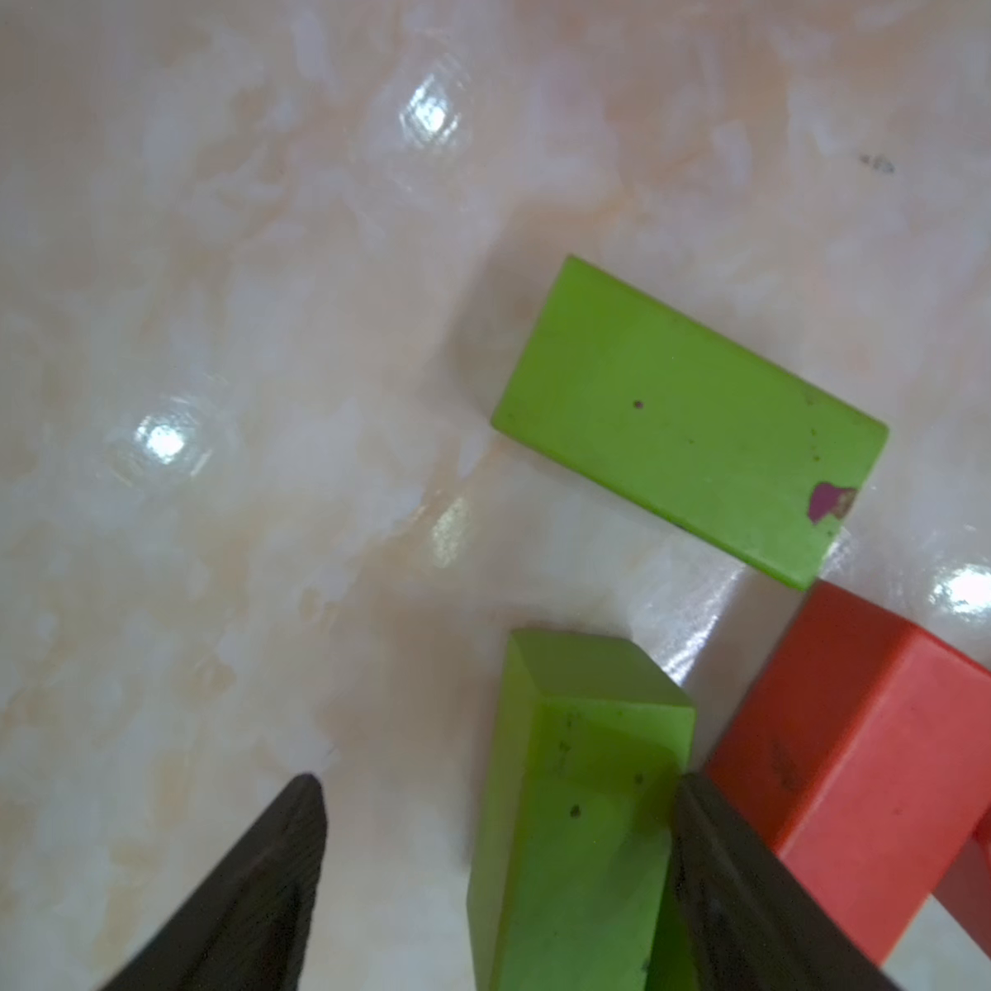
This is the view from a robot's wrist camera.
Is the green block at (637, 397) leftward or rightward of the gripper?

The green block at (637, 397)? right.

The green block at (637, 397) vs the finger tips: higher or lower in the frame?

The green block at (637, 397) is higher in the frame.

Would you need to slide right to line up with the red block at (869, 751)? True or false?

True

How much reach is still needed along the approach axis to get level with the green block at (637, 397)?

Roughly 0.025 metres.

